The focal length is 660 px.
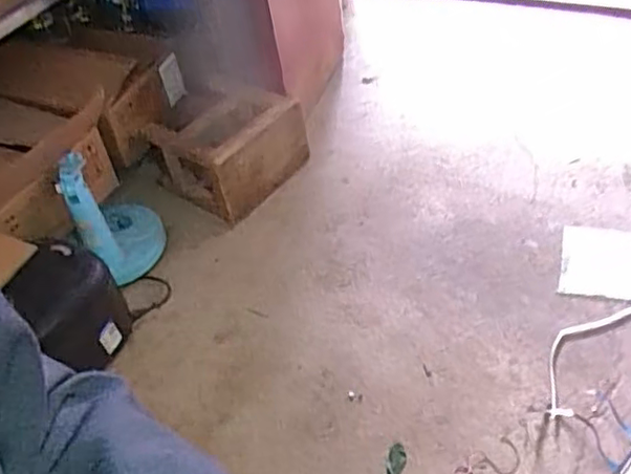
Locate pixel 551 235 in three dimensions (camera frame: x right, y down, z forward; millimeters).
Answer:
(500, -3, 1396)

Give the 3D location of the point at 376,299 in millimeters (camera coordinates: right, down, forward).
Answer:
(122, 124, 1316)

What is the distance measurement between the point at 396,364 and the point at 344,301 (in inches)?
7.04

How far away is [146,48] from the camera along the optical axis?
1.49m

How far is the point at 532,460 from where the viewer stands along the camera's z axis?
3.438 feet

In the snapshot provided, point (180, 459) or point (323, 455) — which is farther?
point (323, 455)

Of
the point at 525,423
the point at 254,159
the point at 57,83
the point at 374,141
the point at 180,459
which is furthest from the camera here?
the point at 374,141

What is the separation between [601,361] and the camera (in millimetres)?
1158

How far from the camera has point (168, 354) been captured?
1258 mm

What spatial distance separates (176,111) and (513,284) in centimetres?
88.4

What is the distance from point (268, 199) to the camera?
151.6cm

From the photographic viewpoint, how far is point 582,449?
1.05m

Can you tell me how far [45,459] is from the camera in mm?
335

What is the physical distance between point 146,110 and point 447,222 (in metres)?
0.72

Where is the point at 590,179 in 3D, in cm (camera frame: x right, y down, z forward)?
(63.4, -13.2, 152.1)

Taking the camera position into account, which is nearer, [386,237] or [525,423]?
[525,423]

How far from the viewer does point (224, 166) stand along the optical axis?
144.2 cm

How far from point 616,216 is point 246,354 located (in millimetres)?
848

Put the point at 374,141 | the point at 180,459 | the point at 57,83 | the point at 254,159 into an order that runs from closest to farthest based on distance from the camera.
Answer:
1. the point at 180,459
2. the point at 57,83
3. the point at 254,159
4. the point at 374,141

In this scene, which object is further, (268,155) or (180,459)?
(268,155)

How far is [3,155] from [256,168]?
1.722 ft

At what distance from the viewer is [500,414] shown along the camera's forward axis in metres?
1.10

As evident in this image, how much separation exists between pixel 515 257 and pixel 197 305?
659mm
